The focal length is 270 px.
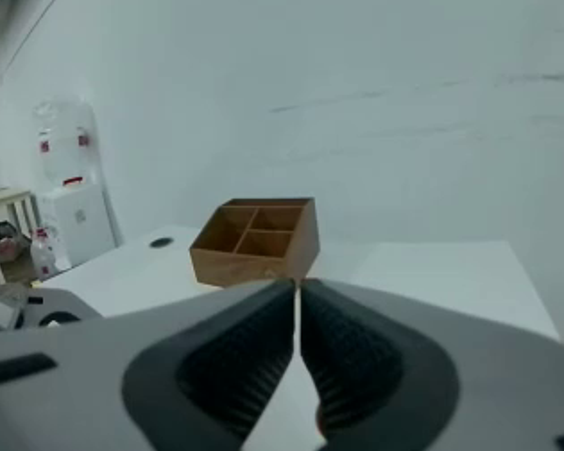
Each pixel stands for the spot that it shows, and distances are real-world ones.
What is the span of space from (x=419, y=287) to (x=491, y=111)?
0.460 metres

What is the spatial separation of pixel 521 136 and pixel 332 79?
508 millimetres

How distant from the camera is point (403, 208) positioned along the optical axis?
0.692 metres

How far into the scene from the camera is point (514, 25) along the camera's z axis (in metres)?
0.387

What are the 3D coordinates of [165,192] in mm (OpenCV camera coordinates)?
(-487, -122, 1090)

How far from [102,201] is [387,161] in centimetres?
142.6

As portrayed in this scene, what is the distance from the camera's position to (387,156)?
0.655 meters

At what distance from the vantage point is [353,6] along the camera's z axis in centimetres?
52.5

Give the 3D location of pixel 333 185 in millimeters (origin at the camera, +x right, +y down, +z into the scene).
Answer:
(146, -110, 751)

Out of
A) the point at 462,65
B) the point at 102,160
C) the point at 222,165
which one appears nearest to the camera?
the point at 462,65

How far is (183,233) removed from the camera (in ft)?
2.505

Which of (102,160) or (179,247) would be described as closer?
(179,247)

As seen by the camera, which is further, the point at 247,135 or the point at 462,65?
the point at 247,135

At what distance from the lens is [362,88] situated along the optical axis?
60.9 centimetres

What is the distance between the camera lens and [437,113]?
0.558 metres

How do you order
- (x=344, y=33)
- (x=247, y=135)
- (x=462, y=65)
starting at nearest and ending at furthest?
(x=462, y=65) < (x=344, y=33) < (x=247, y=135)

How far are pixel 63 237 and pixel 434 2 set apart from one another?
1.746 metres

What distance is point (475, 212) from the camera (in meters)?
0.613

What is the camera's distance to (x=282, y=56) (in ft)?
2.167

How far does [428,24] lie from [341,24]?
0.745ft

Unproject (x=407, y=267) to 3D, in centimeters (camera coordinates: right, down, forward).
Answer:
(21.6, 8.1, 46.1)

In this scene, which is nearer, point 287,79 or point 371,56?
point 371,56

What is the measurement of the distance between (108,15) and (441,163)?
1529mm
